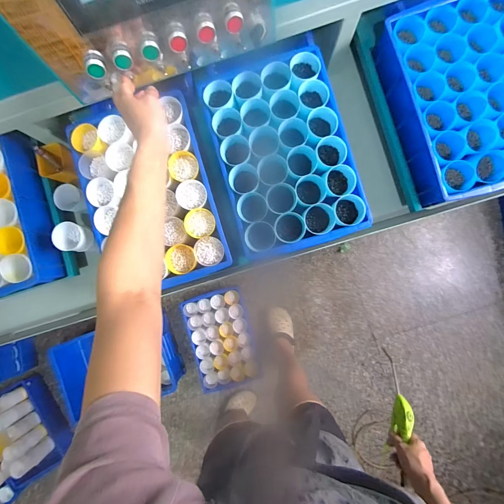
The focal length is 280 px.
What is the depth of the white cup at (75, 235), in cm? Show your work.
Endpoints: (51, 236), (93, 236)
Physical span ≈ 9.8 cm
Apparent span = 93 − 51 = 42 px
Distance from the camera = focal length × physical span / apparent span = 280 × 9.8 / 42 = 65.3 cm
